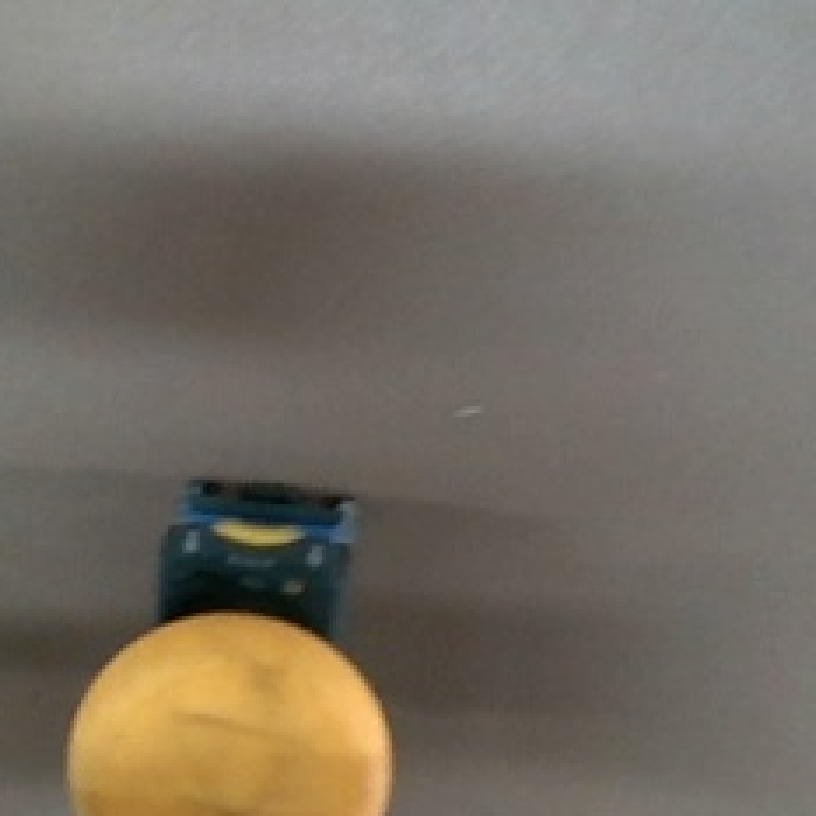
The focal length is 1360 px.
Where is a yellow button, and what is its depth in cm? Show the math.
Pixel: (225, 744)
Opposite edges: (68, 766), (390, 766)
Span in pixels = 390 - 68 = 322 px
Physical span ≈ 3.9 cm
Distance = focal length * physical span / span in pixels = 1360 * 3.9 / 322 = 16.5 cm
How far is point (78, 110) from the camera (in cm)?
22.2
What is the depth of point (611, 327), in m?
0.23
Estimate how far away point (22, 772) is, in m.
0.25
